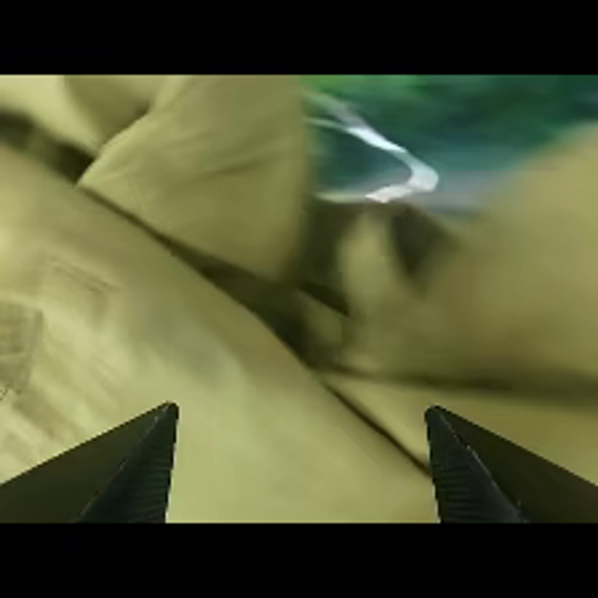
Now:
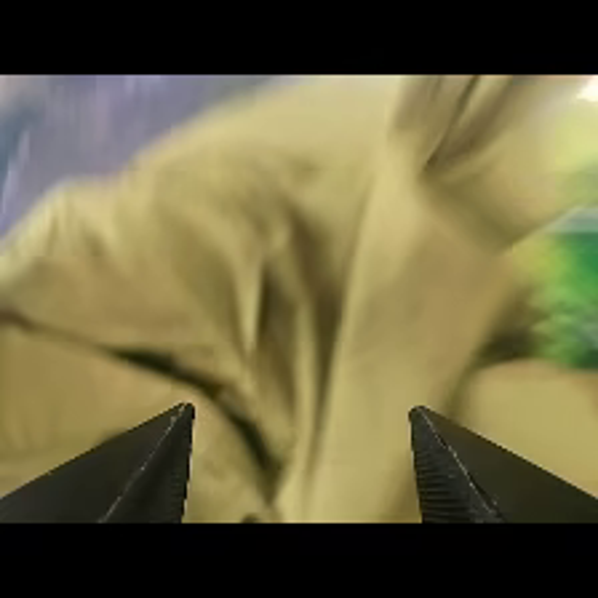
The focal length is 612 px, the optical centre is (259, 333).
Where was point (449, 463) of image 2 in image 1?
on the gripper
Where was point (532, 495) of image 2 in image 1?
on the gripper
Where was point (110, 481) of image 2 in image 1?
on the gripper
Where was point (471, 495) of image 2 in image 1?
on the gripper
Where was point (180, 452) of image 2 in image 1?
on the gripper
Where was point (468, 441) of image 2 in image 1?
on the gripper
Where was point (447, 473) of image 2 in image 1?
on the gripper
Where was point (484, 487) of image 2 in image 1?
on the gripper
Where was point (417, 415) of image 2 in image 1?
on the gripper
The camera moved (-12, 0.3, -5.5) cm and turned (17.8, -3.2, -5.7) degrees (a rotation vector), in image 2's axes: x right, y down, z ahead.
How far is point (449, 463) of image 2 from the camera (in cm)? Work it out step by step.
Match in image 1: it moves with the camera, so can't triangulate
Estimated depth ~ 13.4 cm
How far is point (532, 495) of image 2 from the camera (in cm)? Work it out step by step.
Match in image 1: it moves with the camera, so can't triangulate
Estimated depth ~ 10.9 cm
